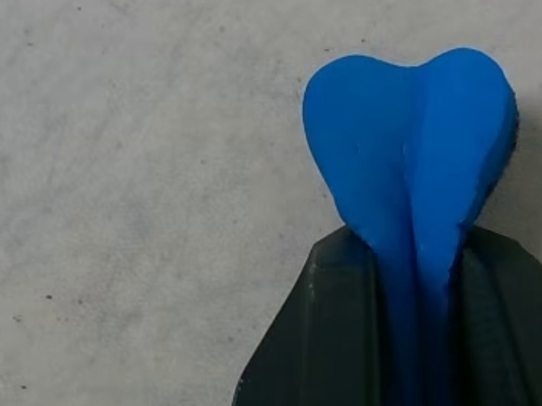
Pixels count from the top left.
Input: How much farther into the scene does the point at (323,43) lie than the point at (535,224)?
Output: 0.030 m
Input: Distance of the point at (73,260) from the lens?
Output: 0.133 m
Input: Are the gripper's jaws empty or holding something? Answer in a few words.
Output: Holding something
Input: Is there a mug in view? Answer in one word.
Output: No
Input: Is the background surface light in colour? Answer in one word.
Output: Yes
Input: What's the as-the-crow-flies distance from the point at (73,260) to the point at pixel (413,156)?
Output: 0.078 m
